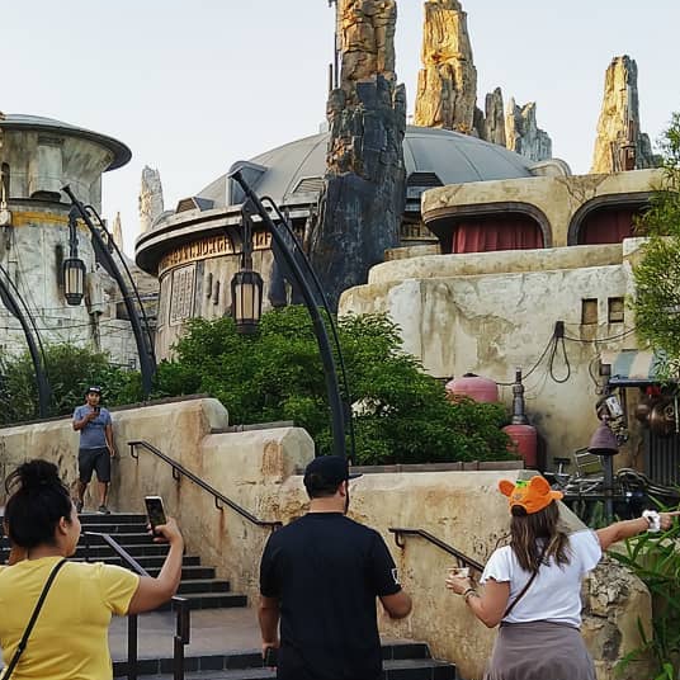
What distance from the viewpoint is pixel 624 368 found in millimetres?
25598

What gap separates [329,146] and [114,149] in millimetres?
23808

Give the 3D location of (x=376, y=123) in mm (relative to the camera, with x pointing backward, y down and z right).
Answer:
(-38894, -6388, 1051)

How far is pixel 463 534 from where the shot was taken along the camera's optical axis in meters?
9.09

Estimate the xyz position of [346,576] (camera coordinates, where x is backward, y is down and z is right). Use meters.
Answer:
(-4.66, 0.87, 0.03)

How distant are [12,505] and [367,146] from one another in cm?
3548

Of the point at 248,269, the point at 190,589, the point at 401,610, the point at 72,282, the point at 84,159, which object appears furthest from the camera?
the point at 84,159

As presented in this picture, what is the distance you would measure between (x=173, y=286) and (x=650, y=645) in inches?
1501

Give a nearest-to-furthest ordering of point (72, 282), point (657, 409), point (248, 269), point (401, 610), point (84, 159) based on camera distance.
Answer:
1. point (401, 610)
2. point (248, 269)
3. point (72, 282)
4. point (657, 409)
5. point (84, 159)

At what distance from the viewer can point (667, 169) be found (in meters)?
13.2

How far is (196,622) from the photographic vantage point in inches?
420

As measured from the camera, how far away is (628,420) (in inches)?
1043

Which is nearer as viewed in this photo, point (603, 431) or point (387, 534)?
point (387, 534)

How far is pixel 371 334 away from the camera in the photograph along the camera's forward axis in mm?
17689

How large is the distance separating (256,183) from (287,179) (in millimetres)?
1216

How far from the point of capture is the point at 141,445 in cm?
1446

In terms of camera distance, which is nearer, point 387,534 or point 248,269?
point 387,534

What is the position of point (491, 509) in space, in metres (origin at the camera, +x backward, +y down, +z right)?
(-8.85, 1.18, 1.06)

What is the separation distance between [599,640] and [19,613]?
5125 mm

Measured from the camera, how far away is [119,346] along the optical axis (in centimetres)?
6038

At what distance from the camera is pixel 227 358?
1712 centimetres

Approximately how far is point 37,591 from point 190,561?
933 centimetres

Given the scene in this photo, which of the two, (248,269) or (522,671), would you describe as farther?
(248,269)
